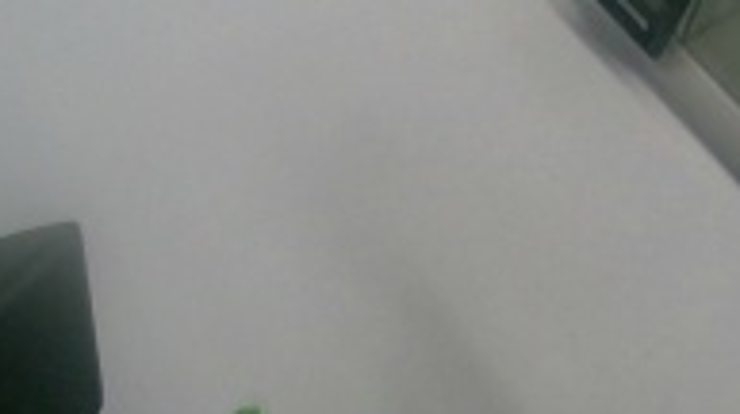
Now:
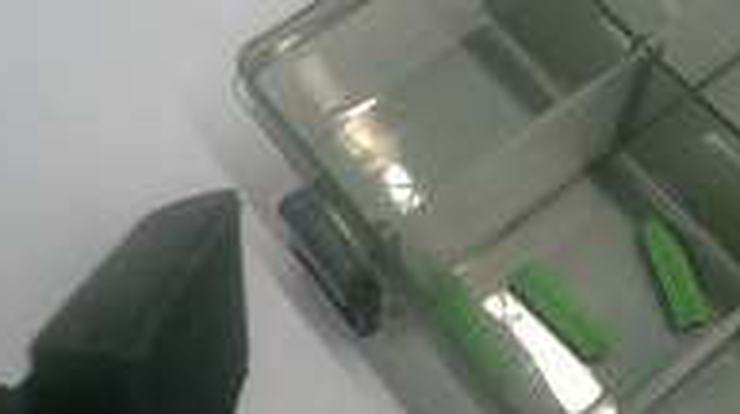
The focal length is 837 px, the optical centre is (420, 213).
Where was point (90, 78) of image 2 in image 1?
out of view
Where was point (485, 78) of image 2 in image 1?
out of view
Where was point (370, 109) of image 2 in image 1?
out of view
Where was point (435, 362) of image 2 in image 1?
[707, 87]
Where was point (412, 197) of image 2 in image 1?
out of view
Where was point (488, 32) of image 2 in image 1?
out of view
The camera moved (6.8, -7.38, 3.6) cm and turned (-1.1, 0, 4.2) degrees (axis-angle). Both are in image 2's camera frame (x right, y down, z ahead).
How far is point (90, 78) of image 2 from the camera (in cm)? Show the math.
Same point in image 1: out of view, so can't triangulate
Estimated depth ~ 21.3 cm
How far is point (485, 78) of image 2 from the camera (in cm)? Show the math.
Same point in image 1: out of view, so can't triangulate
Estimated depth ~ 20.4 cm
